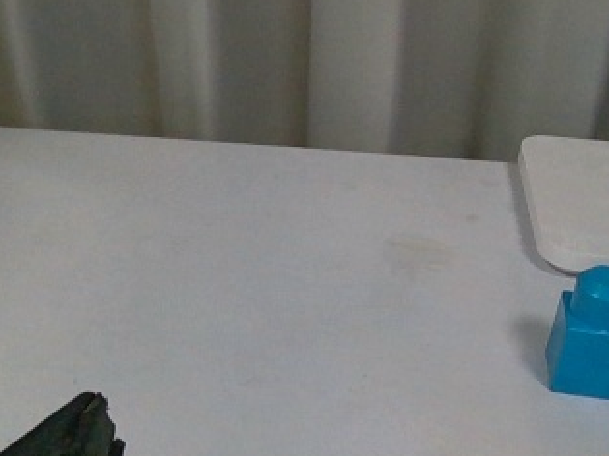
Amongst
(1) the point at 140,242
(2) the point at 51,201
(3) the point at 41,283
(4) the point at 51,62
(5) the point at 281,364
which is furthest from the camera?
(4) the point at 51,62

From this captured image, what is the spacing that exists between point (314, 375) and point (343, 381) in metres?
0.014

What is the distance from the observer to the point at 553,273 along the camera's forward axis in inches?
17.57

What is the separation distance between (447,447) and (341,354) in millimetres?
77

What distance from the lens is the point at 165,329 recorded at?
39.4cm

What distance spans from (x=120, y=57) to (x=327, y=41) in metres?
0.170

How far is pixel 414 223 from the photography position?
1.624 ft

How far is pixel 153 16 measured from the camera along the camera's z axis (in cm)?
60.5

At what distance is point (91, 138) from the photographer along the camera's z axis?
1.955 ft

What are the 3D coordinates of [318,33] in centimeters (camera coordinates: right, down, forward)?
(1.1, -14.8, 60.3)

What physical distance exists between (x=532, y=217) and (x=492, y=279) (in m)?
0.060

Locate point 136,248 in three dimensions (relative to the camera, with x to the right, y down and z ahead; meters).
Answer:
(-0.098, 0.013, 0.461)

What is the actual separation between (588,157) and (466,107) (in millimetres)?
131

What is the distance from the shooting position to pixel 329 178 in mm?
550

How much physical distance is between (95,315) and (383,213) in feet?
0.646

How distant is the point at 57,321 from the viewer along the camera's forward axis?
39.9 cm

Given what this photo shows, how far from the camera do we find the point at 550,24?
22.82 inches

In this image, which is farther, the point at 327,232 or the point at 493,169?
the point at 493,169

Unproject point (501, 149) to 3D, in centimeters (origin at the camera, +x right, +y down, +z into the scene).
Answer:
(16.5, -6.5, 64.1)

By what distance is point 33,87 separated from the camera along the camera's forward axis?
2.085 feet

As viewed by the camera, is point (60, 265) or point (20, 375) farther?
point (60, 265)

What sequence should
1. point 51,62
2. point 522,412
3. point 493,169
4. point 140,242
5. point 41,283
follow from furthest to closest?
point 51,62 > point 493,169 > point 140,242 > point 41,283 > point 522,412

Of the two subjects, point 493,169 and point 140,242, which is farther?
point 493,169
